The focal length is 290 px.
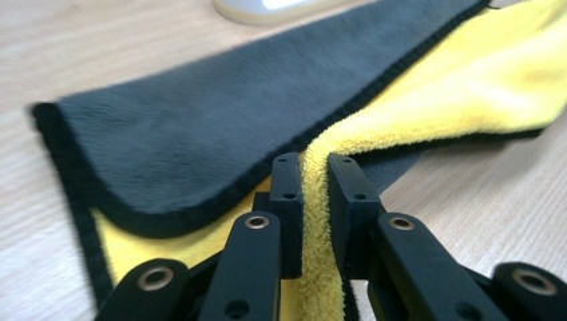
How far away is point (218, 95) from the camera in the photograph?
164mm

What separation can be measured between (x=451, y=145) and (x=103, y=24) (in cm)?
25.2

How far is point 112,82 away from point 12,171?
71 mm

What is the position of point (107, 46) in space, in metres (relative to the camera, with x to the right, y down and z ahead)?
(-0.119, -0.078, 0.195)

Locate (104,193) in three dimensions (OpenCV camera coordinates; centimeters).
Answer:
(-6.7, 1.2, 10.8)

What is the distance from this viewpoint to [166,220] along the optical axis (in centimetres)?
10.2

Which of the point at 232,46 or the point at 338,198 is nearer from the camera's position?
the point at 338,198

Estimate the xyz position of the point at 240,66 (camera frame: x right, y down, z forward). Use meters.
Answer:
(-0.027, -0.058, 0.177)

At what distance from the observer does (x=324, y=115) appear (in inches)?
6.37

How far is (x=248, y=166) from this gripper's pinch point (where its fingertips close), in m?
0.03

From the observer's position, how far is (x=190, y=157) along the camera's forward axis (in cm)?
12.7

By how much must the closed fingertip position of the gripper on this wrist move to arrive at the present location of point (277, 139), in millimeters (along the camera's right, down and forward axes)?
(-13, -18, 27)

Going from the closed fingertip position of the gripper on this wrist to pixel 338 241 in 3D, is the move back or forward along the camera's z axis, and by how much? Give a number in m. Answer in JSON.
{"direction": "back", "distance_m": 0.031}

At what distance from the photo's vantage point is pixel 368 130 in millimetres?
132

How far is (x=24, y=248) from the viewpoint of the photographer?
118 mm

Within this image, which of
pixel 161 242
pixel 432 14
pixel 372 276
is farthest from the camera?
pixel 432 14

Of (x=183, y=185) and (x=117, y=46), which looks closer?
(x=183, y=185)

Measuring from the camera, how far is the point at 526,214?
0.516 feet

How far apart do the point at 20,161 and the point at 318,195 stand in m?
0.14

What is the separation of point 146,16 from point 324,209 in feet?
0.70

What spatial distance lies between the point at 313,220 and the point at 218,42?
0.555 feet

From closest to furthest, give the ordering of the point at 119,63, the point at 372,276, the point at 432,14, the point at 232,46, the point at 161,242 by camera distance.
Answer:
the point at 372,276
the point at 161,242
the point at 119,63
the point at 232,46
the point at 432,14

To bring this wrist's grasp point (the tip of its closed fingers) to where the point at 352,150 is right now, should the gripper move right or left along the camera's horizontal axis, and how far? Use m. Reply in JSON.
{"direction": "right", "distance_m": 0.021}

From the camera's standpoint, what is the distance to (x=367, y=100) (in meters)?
0.18

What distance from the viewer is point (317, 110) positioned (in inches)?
6.47

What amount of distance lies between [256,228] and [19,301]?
10.7cm

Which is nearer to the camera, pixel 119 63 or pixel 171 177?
pixel 171 177
